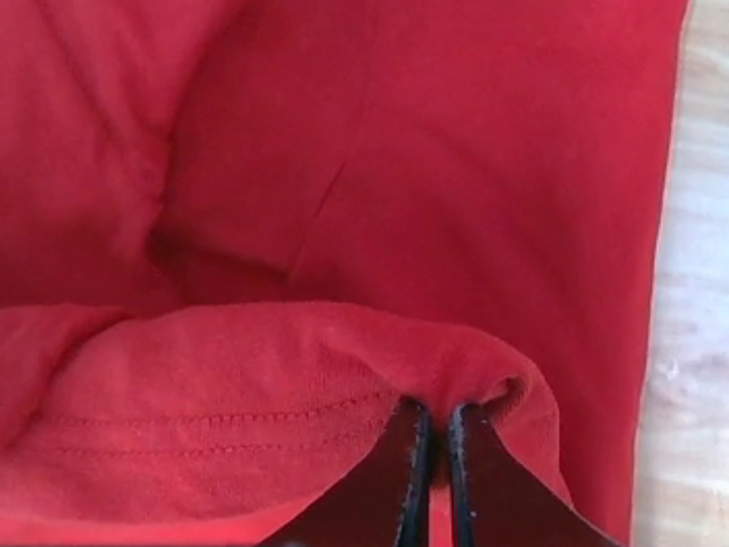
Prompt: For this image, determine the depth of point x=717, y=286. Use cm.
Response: 21.0 cm

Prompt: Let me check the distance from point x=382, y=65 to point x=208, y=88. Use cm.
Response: 4.8 cm

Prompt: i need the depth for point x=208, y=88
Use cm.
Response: 22.4 cm

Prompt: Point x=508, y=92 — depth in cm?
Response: 20.6 cm

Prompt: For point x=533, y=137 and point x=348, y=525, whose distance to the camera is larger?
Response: Point x=533, y=137

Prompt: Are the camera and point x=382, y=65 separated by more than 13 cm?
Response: Yes

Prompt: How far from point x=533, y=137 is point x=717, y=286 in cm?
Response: 6.5 cm

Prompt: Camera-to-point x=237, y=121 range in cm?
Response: 22.5 cm

